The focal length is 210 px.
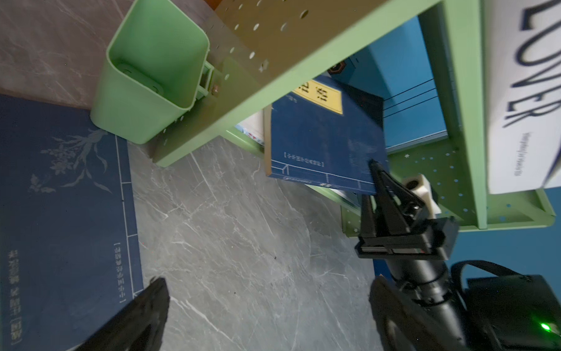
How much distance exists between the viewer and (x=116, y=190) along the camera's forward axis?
19.6 centimetres

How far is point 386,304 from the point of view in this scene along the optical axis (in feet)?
0.28

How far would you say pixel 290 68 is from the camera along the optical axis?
113 millimetres

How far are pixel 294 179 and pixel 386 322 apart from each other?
118 millimetres

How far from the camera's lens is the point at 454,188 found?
1.517 feet

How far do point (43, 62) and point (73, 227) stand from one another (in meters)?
0.15

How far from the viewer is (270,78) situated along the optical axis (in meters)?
0.12

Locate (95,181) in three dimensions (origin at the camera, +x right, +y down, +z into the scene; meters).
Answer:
(-0.171, 0.005, 0.185)

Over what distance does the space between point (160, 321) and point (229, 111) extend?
116 mm

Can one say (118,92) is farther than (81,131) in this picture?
No

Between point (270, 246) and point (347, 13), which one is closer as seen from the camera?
point (347, 13)

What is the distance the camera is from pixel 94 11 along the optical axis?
0.22m

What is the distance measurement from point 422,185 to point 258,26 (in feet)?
0.95

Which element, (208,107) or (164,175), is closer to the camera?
(208,107)

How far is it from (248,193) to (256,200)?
19 millimetres

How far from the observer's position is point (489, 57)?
10.3 cm

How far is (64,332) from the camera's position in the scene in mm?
152

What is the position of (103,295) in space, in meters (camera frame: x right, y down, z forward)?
(-0.153, 0.097, 0.174)

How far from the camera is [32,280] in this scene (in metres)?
0.14

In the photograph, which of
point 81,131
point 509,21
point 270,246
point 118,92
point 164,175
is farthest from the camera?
point 270,246

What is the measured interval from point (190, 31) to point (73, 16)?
0.444 feet

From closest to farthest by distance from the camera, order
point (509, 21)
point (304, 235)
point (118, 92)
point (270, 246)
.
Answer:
point (509, 21) → point (118, 92) → point (270, 246) → point (304, 235)

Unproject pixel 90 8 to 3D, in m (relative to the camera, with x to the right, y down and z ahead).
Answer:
(-0.211, -0.173, 0.217)
